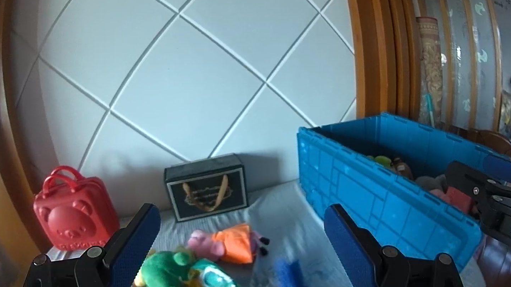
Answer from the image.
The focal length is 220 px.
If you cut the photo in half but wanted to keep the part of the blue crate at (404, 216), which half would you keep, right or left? right
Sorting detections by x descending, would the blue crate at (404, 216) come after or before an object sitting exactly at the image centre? before
